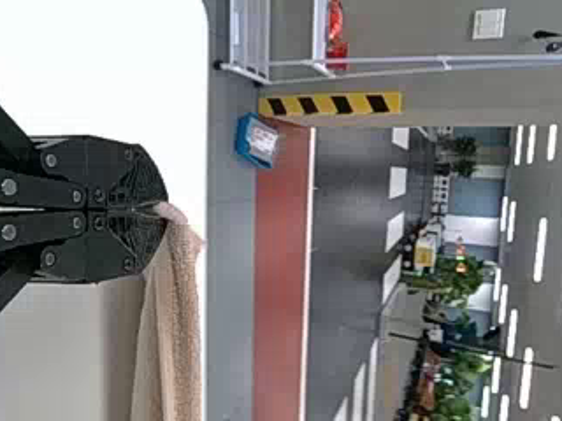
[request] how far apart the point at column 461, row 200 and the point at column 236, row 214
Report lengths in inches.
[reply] roughly 522.7 inches
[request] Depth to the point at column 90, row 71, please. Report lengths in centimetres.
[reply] That's 34.5 centimetres.
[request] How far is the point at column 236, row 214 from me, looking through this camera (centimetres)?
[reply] Somewhere near 208.7 centimetres.
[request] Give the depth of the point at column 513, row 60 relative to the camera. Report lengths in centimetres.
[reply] I'd estimate 156.4 centimetres.
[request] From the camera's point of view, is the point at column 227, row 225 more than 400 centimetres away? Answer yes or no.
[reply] no
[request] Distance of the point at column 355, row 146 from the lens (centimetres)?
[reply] Close to 427.5 centimetres.
